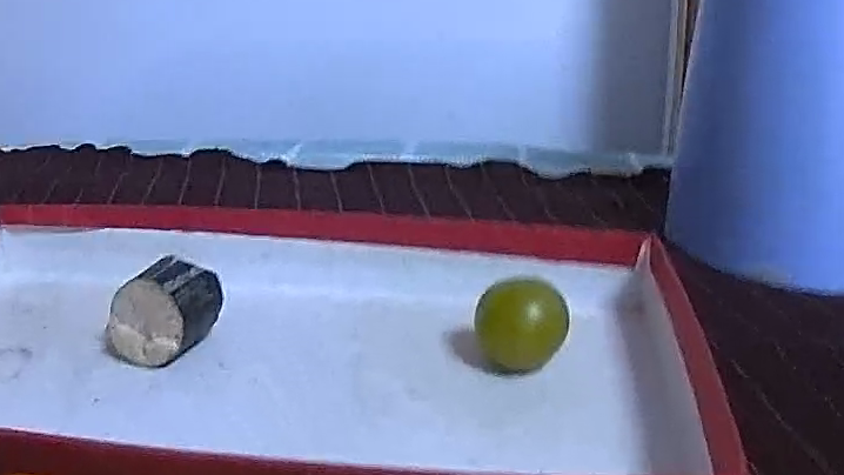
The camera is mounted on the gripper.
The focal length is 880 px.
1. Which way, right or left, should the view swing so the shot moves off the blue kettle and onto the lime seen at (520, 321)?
left
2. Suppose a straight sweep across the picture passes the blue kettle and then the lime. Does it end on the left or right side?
left
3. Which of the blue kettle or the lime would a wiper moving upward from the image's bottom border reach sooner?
the lime
